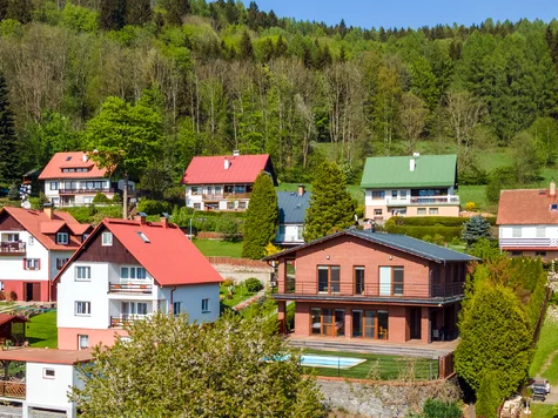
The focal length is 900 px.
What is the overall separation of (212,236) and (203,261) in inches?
917

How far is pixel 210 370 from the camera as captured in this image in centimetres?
2804

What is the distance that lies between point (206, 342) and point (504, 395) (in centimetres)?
1488

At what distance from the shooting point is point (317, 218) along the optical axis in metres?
63.3

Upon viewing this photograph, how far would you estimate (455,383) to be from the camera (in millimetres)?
39762

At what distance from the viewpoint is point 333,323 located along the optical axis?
48.6 m

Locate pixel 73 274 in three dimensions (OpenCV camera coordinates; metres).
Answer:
(-11.74, 3.73, 51.21)

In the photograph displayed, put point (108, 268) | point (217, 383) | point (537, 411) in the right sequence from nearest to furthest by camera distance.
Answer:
1. point (217, 383)
2. point (537, 411)
3. point (108, 268)

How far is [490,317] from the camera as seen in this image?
38.6 m

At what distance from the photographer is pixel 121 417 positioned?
2741 centimetres

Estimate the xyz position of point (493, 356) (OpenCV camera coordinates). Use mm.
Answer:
(9018, 6188, 38107)

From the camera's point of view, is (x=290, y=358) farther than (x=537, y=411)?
No

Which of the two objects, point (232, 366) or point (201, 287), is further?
point (201, 287)

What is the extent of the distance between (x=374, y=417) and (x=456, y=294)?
576 inches

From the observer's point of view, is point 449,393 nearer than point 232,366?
No

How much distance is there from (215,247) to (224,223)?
4188 mm

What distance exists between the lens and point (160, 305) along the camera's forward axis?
49724 mm

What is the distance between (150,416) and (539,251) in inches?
1759

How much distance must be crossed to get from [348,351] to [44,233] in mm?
28294

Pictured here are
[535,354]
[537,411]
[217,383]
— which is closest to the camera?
[217,383]

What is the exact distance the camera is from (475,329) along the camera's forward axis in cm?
3890

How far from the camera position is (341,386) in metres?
37.9

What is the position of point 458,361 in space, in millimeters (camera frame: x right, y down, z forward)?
(7825, 6628, 39513)
